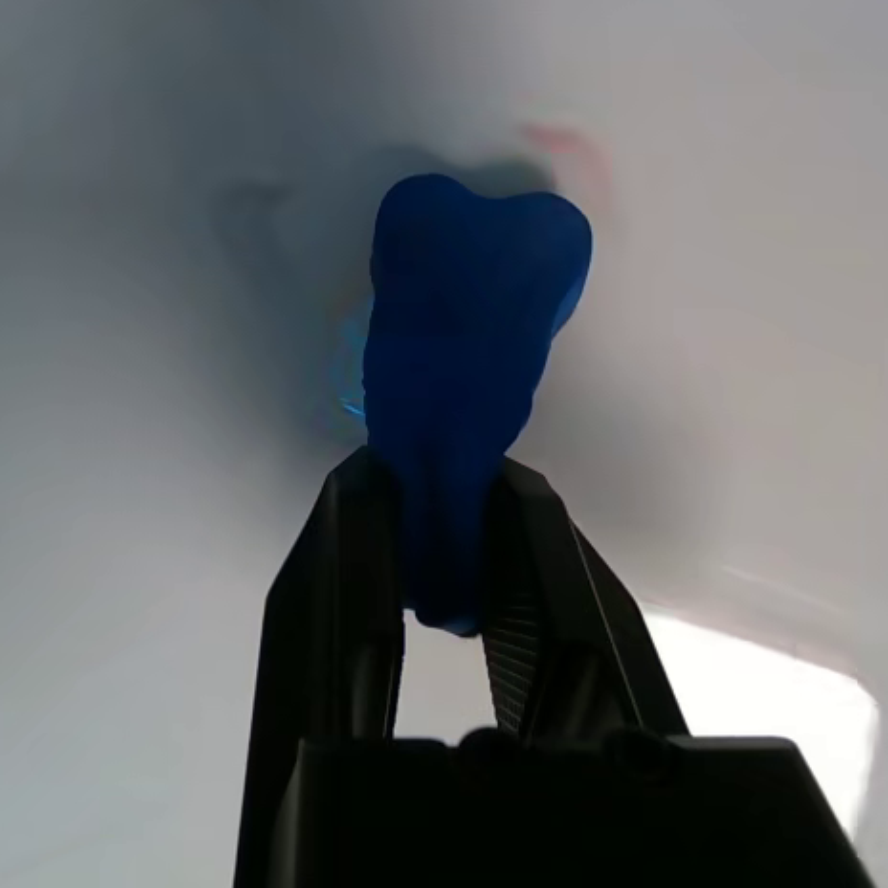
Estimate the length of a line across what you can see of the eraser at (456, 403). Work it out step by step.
Physical span ≈ 7.0 cm
Edge pixels: (422, 620), (490, 197)
Apparent span = √((490 - 422)² + (620 - 197)²) = 428 px
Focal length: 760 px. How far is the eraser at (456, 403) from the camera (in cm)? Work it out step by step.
Distance = focal length · physical span / apparent span = 760 · 7.0 / 428 = 12.4 cm
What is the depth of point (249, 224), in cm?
14.5
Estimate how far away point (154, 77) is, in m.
0.134
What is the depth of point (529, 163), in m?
0.144
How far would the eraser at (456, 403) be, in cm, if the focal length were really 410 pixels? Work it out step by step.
Distance = focal length · physical span / apparent span = 410 · 7.0 / 428 = 6.7 cm
